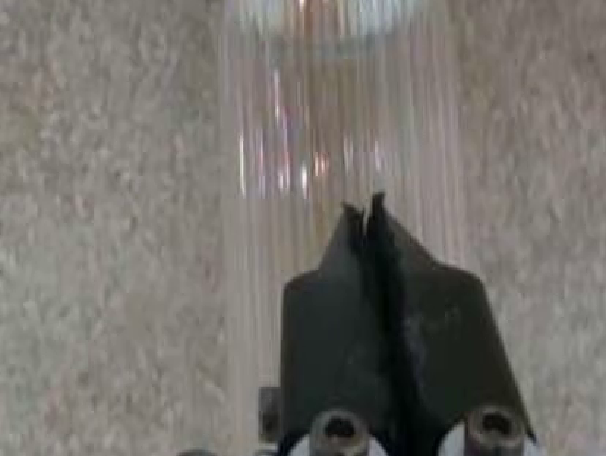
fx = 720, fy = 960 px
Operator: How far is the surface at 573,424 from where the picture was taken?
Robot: 17.5 centimeters, roughly.
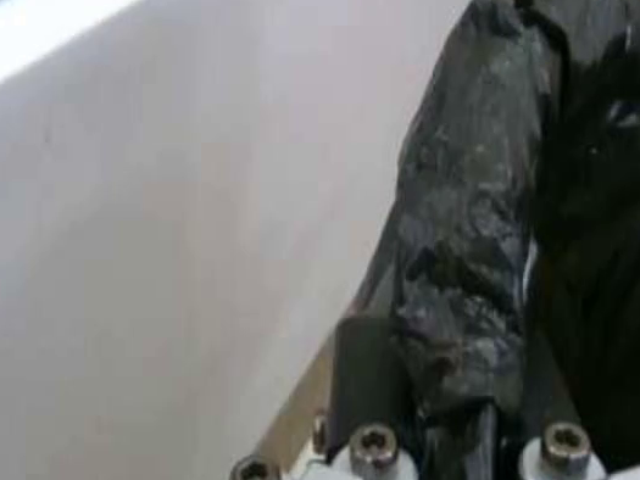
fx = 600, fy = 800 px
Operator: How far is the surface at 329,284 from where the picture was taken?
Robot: 61.2 centimeters, roughly.
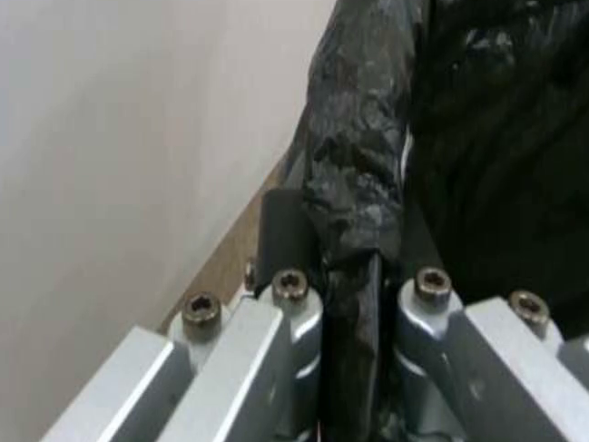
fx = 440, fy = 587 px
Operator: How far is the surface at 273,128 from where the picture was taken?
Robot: 58.9 centimeters, roughly.
